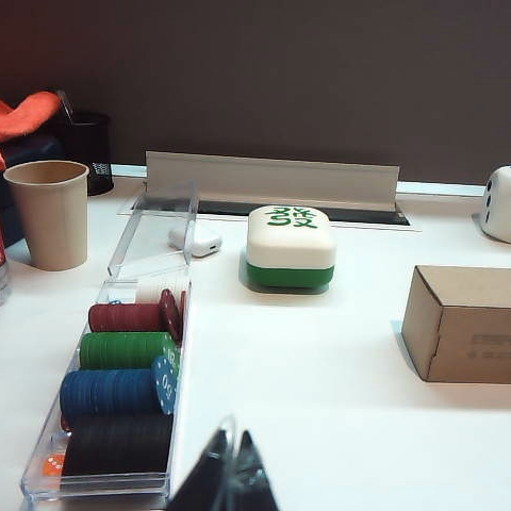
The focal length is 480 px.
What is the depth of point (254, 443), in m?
0.304
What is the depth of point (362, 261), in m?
0.543
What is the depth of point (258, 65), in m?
0.667
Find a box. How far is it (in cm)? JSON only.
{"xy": [480, 325], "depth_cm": 34.6}
